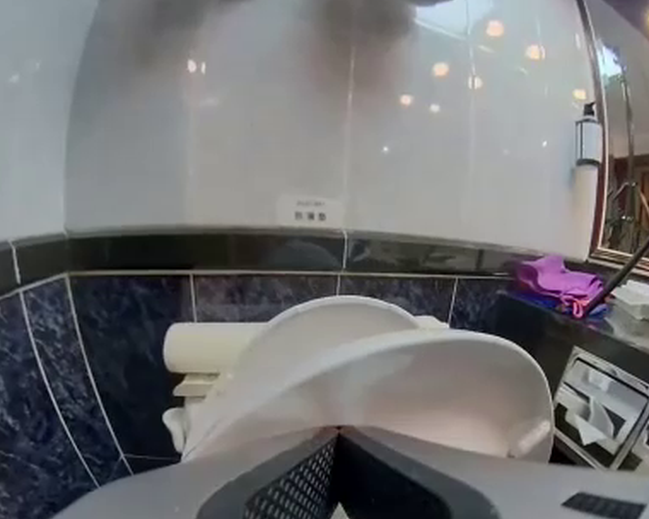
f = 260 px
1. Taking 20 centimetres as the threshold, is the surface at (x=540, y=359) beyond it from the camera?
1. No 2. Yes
2
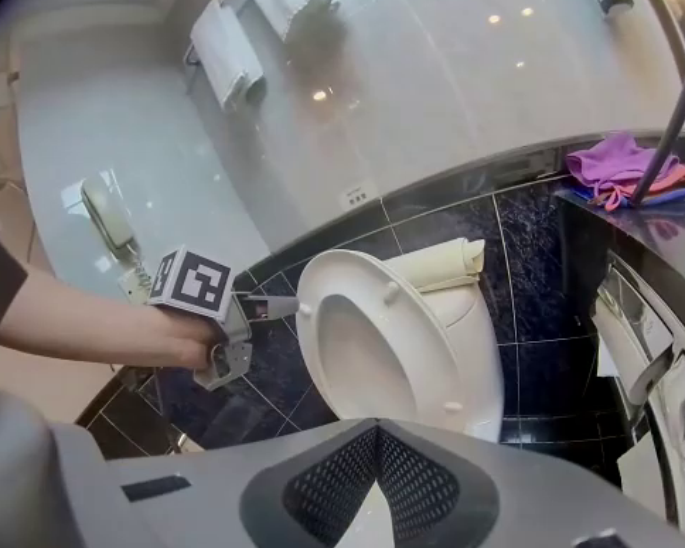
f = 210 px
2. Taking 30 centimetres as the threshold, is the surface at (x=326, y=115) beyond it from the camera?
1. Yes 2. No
1
